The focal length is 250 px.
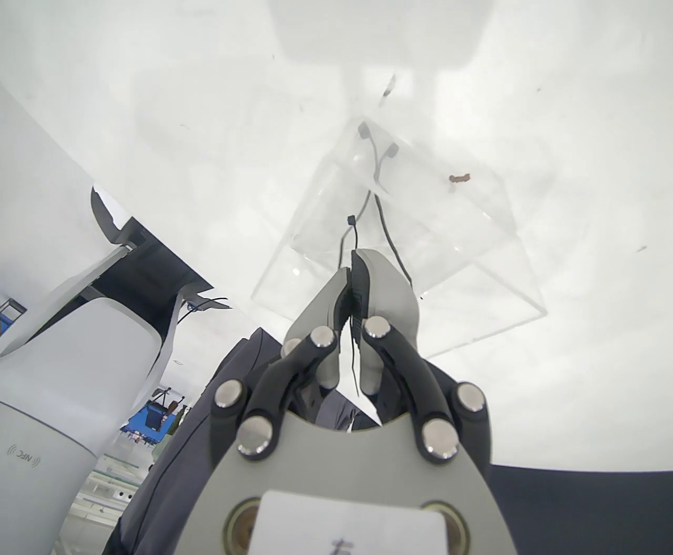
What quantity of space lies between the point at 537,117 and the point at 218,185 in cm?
14.8

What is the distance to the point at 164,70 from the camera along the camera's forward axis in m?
0.101

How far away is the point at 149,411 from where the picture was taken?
4.818m

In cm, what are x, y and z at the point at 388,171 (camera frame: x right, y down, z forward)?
(1.8, -4.2, 11.1)

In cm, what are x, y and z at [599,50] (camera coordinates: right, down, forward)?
(7.4, -6.5, 6.8)

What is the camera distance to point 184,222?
165 millimetres

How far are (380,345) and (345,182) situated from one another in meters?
0.076

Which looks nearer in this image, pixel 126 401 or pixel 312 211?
pixel 312 211

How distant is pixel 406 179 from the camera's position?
112mm

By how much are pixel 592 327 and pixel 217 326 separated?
7.412ft

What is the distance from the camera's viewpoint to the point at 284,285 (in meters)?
0.189

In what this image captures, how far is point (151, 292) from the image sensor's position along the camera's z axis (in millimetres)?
668

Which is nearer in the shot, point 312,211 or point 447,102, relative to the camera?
point 447,102

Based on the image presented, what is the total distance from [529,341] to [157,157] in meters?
0.257

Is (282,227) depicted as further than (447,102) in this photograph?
Yes

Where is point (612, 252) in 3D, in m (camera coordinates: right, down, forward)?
(0.120, -0.006, 0.111)

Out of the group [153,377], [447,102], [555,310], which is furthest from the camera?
[153,377]

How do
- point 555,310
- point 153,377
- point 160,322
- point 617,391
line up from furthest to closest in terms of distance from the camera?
point 160,322
point 153,377
point 617,391
point 555,310

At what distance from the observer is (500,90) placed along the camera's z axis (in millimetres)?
82

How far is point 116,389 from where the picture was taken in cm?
35.6

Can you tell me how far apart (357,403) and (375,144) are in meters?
0.341

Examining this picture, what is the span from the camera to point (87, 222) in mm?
1365

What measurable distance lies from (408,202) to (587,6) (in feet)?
0.266
